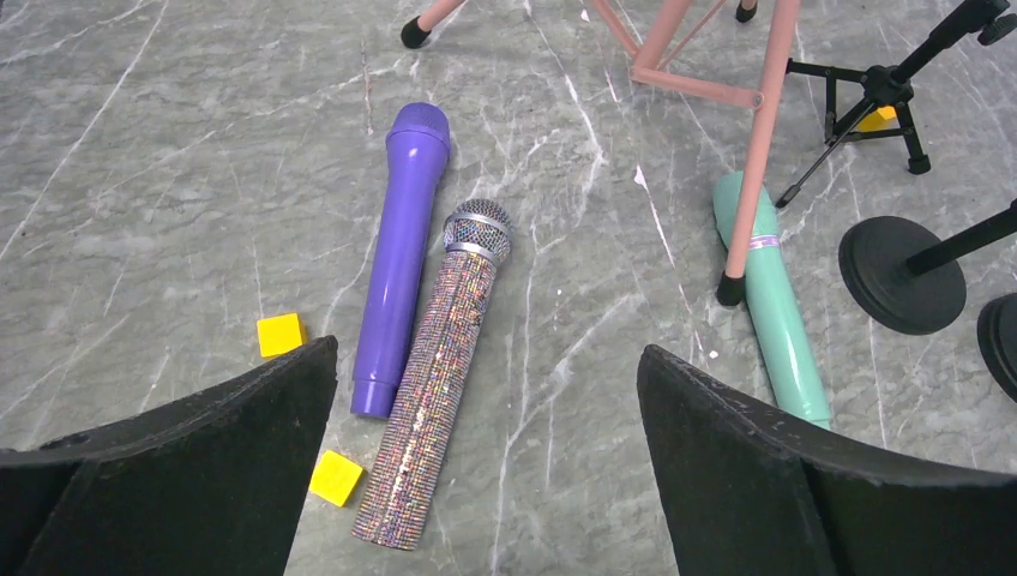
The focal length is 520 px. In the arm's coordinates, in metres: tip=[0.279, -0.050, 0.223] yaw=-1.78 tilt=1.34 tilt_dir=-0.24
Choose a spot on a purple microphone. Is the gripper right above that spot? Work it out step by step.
Purple microphone: pixel (417, 143)
Where the gripper would land: (446, 456)
Offset right in the image ≈ -0.037 m
Offset up in the image ≈ 0.210 m
Image right, in the arm's axes = (cos(yaw), sin(yaw)) = (cos(-1.78), sin(-1.78)) = (-0.208, -0.978)
Image up, in the arm's axes = (-sin(yaw), cos(yaw)) = (0.978, -0.208)
Move = offset right × image right + offset up × image up = -0.037 × (-0.208, -0.978) + 0.210 × (0.978, -0.208) = (0.213, -0.007) m
Goal = tip + move = (0.279, -0.050) + (0.213, -0.007) = (0.492, -0.057) m
Distance to move = √(0.213² + (-0.007)²) = 0.213 m
Lined up (within 0.02 m)? 0.213 ≥ 0.02, so no
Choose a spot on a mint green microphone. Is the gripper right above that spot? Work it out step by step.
Mint green microphone: pixel (782, 336)
Where the gripper would land: (446, 456)
Offset right in the image ≈ 0.238 m
Offset up in the image ≈ 0.088 m
Image right, in the arm's axes = (cos(yaw), sin(yaw)) = (cos(-1.78), sin(-1.78)) = (-0.208, -0.978)
Image up, in the arm's axes = (-sin(yaw), cos(yaw)) = (0.978, -0.208)
Move = offset right × image right + offset up × image up = 0.238 × (-0.208, -0.978) + 0.088 × (0.978, -0.208) = (0.037, -0.251) m
Goal = tip + move = (0.279, -0.050) + (0.037, -0.251) = (0.316, -0.301) m
Distance to move = √(0.037² + (-0.251)²) = 0.254 m
Lined up (within 0.02 m)? 0.254 ≥ 0.02, so no
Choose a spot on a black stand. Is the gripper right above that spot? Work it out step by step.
Black stand: pixel (902, 273)
Where the gripper would land: (446, 456)
Offset right in the image ≈ 0.375 m
Offset up in the image ≈ 0.159 m
Image right, in the arm's axes = (cos(yaw), sin(yaw)) = (cos(-1.78), sin(-1.78)) = (-0.208, -0.978)
Image up, in the arm's axes = (-sin(yaw), cos(yaw)) = (0.978, -0.208)
Move = offset right × image right + offset up × image up = 0.375 × (-0.208, -0.978) + 0.159 × (0.978, -0.208) = (0.078, -0.400) m
Goal = tip + move = (0.279, -0.050) + (0.078, -0.400) = (0.357, -0.450) m
Distance to move = √(0.078² + (-0.400)²) = 0.408 m
Lined up (within 0.02 m)? 0.408 ≥ 0.02, so no
